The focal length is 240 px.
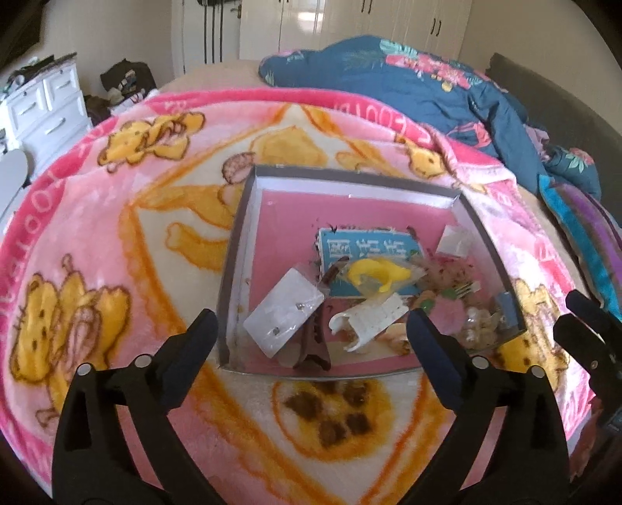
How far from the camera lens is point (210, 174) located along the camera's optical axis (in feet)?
0.996

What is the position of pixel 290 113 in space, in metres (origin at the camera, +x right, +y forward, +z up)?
(-0.039, 0.422, 0.267)

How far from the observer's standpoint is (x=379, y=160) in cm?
38.2

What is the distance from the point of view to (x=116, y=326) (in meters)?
0.160

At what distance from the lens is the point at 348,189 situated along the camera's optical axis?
30.2 centimetres

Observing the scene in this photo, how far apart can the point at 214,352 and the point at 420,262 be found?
21.9cm

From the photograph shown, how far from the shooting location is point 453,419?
0.145 metres

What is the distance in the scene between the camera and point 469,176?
39.3 centimetres

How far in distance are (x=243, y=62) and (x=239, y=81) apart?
21.10 inches

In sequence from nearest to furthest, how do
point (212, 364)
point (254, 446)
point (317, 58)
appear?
1. point (254, 446)
2. point (212, 364)
3. point (317, 58)

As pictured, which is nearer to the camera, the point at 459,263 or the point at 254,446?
the point at 254,446

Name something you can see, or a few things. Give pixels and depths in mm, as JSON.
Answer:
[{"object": "teal card", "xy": [373, 249], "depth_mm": 254}, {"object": "brown hair clip", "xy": [315, 342], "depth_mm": 158}, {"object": "pink floor", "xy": [285, 232], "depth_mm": 258}, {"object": "crumpled blue floral duvet", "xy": [408, 86], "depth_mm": 410}, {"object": "white card", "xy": [286, 313], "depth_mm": 166}, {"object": "pink pompom", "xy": [451, 313], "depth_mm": 186}]

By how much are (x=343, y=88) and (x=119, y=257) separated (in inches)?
20.82

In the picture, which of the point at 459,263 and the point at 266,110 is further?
the point at 266,110

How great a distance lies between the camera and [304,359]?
0.154 metres

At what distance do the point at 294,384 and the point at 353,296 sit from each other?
9.6 centimetres

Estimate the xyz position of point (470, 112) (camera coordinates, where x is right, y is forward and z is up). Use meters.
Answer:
(0.421, 0.451, 0.358)

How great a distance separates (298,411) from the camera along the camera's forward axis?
0.487 feet
